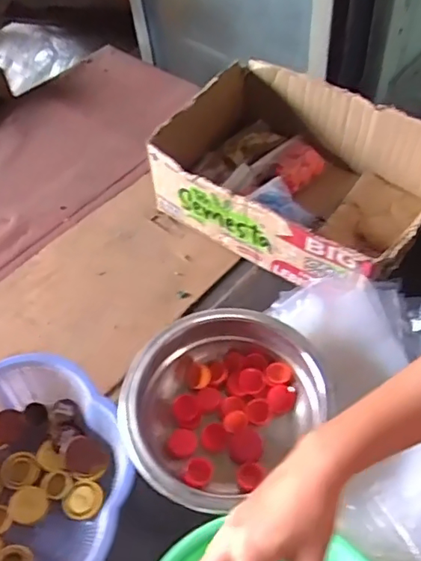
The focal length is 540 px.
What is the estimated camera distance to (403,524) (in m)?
0.52

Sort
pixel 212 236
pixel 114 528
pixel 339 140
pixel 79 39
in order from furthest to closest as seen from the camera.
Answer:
pixel 79 39 → pixel 339 140 → pixel 212 236 → pixel 114 528

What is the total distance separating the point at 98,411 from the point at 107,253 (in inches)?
11.27

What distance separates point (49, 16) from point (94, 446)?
123.7 centimetres

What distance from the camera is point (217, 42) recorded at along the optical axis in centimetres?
127.4

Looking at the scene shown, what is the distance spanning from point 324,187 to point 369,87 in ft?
1.91

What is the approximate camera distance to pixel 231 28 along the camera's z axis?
1.24 metres

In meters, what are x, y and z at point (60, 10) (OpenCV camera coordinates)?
(-0.379, -0.688, 1.404)

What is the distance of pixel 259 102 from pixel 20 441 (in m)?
0.65

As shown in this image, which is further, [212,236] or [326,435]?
[212,236]

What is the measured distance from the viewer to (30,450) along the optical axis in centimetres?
62.3

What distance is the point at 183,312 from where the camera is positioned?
74.7cm

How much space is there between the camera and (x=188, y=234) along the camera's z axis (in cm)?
81.5

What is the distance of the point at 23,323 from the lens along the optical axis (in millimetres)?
736

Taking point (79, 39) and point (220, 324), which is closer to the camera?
point (220, 324)

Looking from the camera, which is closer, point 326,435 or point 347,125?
point 326,435

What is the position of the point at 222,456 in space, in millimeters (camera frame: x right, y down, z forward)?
(14, 199, 606)

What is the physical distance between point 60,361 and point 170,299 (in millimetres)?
194

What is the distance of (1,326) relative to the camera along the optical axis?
2.410 ft

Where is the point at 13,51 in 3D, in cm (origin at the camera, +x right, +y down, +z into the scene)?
(-60.6, -70.4, 170.2)

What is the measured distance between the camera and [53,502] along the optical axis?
59.4 centimetres

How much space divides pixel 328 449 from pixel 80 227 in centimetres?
59.3

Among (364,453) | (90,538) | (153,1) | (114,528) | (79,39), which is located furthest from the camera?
(79,39)
